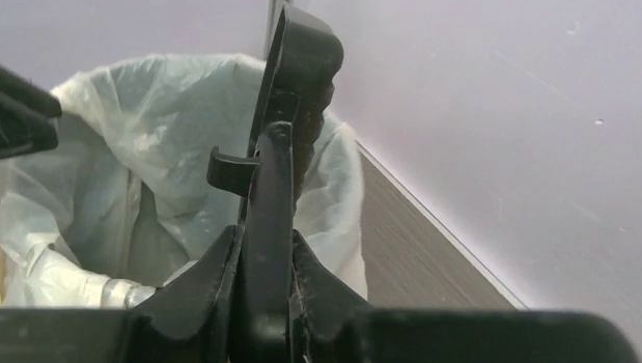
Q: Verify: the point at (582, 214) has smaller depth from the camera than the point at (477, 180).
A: yes
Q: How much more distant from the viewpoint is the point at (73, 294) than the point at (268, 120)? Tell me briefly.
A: Something like 2.9 cm.
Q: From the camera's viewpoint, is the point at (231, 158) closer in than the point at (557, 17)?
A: yes
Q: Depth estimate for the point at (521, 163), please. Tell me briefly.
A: The depth is 52.8 cm.
